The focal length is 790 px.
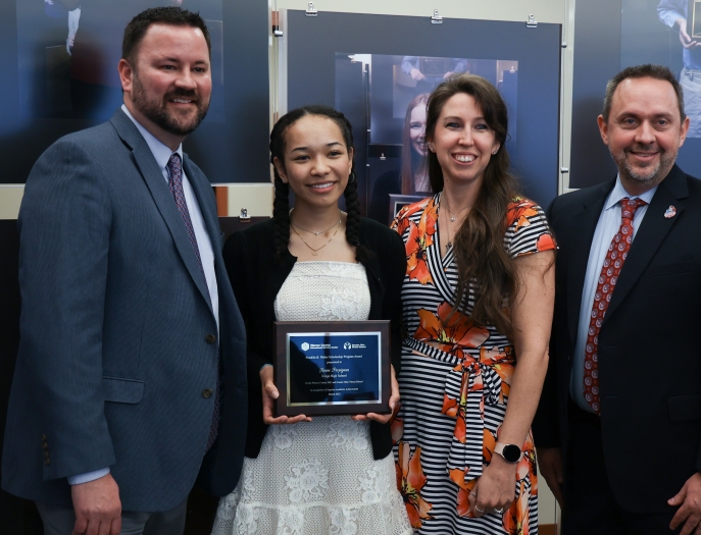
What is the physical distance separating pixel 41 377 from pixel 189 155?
1.04 meters

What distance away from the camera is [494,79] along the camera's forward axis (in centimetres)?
288

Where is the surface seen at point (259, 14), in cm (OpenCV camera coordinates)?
(-31, -86, 271)

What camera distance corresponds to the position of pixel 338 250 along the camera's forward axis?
2.29 m

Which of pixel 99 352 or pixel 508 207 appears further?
pixel 508 207

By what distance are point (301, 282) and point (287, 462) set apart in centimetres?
49

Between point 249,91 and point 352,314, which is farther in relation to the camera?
point 249,91

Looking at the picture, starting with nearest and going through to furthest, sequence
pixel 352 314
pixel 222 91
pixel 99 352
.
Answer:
pixel 99 352
pixel 352 314
pixel 222 91

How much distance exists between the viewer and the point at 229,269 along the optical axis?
2.29 meters

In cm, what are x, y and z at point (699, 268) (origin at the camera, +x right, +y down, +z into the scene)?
(100, 0, 222)

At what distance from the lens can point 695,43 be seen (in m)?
2.82

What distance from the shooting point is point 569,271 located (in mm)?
2419

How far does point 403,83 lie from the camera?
2.85 m

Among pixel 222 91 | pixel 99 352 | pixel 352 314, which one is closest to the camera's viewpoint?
pixel 99 352

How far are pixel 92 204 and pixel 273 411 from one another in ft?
2.35

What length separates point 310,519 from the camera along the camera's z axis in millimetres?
2168

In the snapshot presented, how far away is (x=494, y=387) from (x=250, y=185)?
1070 mm

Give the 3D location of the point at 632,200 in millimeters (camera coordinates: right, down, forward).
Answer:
(872, -208, 2414)

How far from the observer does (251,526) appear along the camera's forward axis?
215 centimetres

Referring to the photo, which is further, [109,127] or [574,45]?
[574,45]

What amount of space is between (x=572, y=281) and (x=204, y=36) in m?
1.29

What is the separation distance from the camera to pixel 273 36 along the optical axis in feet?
9.16

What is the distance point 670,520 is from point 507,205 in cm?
104
